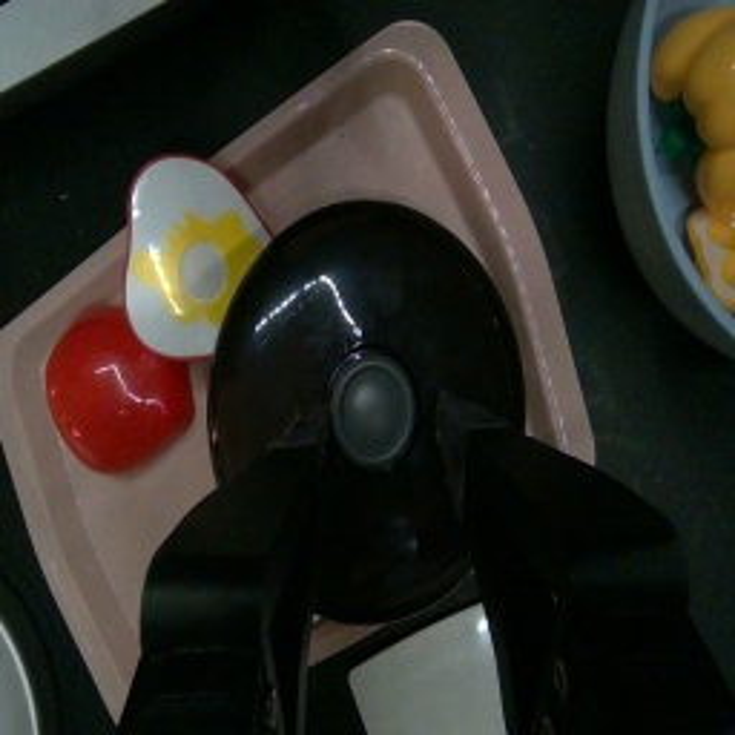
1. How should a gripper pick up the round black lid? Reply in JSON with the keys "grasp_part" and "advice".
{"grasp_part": "central knob", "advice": "Close the jaws on both sides of the knob, then lift straight up and keep it level."}
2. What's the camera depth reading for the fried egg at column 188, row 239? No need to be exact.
16 cm
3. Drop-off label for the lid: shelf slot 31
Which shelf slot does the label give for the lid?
Slot 31
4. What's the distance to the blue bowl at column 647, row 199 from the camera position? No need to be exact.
12 cm
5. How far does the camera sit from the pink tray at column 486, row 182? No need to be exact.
17 cm
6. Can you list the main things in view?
Pink tray, black lid, toy fried egg, red rounded object, grey-blue bowl with yellow items, gripper jaws
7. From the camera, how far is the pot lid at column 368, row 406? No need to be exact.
14 cm
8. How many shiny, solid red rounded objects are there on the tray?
There is one shiny red object on the tray.
